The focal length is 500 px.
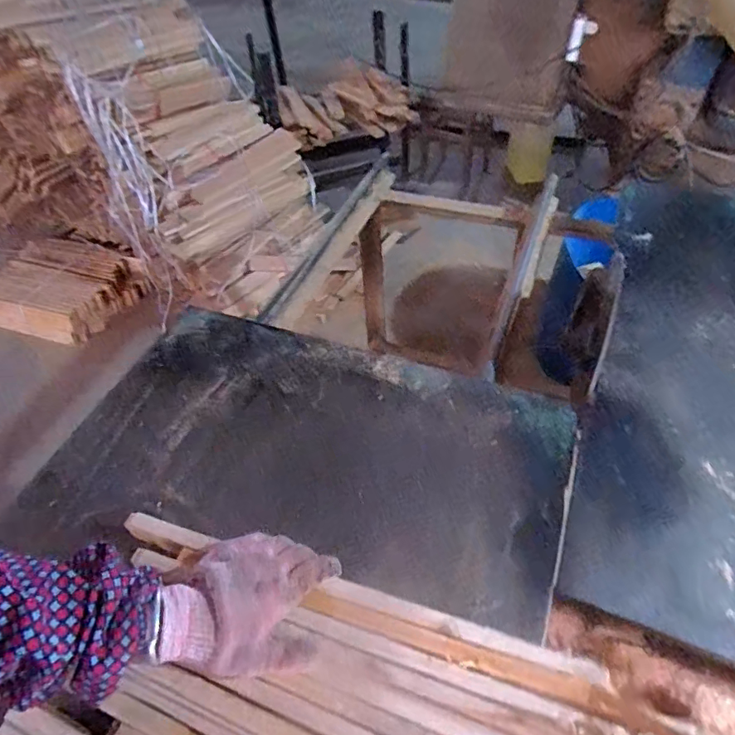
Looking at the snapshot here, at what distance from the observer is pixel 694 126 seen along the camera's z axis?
166.5 cm

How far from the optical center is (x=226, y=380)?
708mm

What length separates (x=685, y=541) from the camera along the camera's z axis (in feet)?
1.742

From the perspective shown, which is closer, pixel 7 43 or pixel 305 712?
pixel 305 712

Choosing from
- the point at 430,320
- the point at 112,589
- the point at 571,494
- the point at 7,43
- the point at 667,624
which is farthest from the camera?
the point at 430,320

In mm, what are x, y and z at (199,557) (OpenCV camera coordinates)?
(-166, 188, 492)

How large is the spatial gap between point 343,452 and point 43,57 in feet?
4.230

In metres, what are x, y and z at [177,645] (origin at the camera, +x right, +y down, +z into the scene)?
(-0.156, 0.229, 0.409)

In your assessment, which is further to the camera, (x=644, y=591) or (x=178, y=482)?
(x=178, y=482)

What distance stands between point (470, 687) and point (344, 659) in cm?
10.9

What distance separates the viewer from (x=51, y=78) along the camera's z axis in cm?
126.2

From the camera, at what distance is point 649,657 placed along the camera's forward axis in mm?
513

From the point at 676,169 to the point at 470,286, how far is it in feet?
2.627

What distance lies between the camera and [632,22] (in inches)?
59.79

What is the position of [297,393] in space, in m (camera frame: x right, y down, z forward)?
(-0.097, 0.036, 0.693)

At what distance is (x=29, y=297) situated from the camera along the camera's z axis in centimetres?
168.8

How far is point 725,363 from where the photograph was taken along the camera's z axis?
667mm

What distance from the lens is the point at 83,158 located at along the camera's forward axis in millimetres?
1483

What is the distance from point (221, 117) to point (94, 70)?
1.364 ft

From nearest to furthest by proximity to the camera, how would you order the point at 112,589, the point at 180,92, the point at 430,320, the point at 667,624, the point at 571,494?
the point at 112,589
the point at 667,624
the point at 571,494
the point at 180,92
the point at 430,320

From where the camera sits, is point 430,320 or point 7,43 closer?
point 7,43

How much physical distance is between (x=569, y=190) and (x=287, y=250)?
125.2 centimetres

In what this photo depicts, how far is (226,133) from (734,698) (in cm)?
172.1
